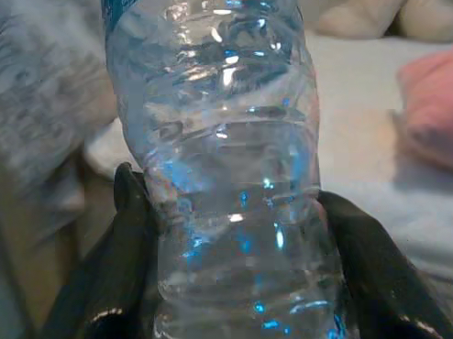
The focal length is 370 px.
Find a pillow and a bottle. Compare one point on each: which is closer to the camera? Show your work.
Pillow: at (449, 85), depth ≈ 43.0 cm
Bottle: at (211, 69), depth ≈ 8.0 cm
Comparison: 8.0 < 43.0
Answer: bottle
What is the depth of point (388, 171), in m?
0.473
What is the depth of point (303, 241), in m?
0.073
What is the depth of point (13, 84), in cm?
47.1
